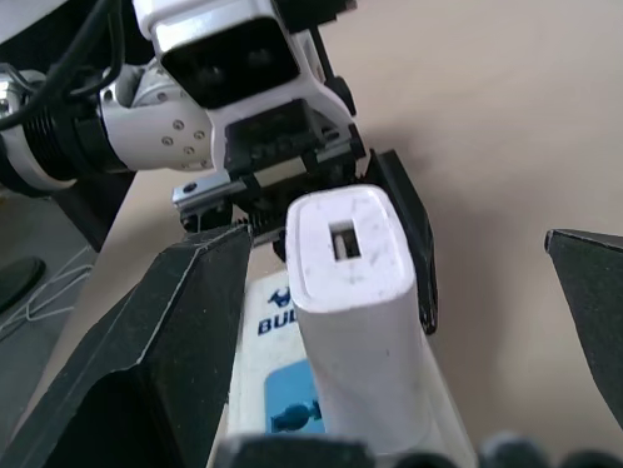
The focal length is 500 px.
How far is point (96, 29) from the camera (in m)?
0.18
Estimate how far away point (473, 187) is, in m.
0.24
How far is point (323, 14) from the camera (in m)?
0.17
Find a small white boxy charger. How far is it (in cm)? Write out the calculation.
Position in the image: (349, 262)
Edge pixels: (334, 189), (386, 453)
Apparent span = sqrt((386 - 334)^2 + (453 - 189)^2) = 269 px
True span: about 6.2 cm
Distance = focal length * true span / apparent span = 500 * 6.2 / 269 = 11.5 cm
